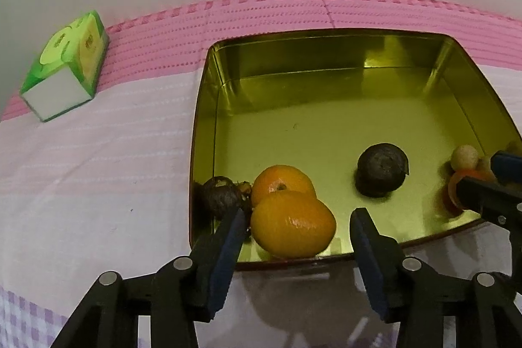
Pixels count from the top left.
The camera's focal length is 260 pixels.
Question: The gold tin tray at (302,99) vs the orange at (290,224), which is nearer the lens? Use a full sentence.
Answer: Comparing how far the gold tin tray at (302,99) and the orange at (290,224) are from the camera, the nearer is the orange.

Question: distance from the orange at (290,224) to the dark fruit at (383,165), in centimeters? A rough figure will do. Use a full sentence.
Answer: Going straight from the orange at (290,224) to the dark fruit at (383,165) covers 9 cm.

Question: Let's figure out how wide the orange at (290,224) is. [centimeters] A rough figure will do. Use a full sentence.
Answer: The span of the orange at (290,224) from edge to edge is 4 cm.

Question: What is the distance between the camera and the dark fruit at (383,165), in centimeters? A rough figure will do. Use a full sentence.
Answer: The dark fruit at (383,165) lies at roughly 17 cm from the camera.

